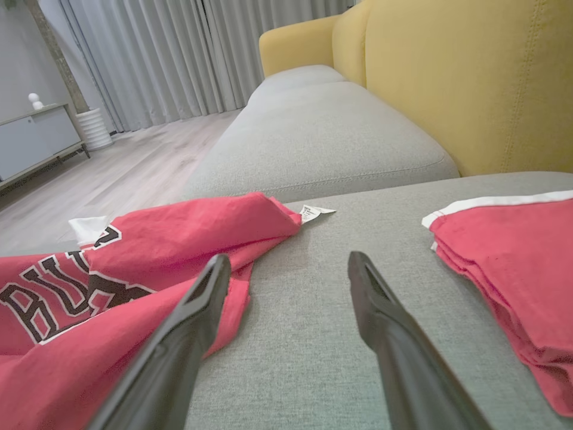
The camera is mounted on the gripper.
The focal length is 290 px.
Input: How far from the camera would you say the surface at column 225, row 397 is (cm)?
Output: 16.4 centimetres.
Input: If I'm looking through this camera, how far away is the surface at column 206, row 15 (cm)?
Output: 310.6 centimetres.
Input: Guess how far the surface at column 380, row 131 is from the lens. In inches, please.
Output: 25.2 inches.
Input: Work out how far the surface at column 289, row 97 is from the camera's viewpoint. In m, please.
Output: 1.158 metres.
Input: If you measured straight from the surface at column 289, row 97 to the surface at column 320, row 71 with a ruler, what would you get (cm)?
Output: 89.6 centimetres.
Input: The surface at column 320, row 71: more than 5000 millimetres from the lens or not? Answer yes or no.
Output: No.
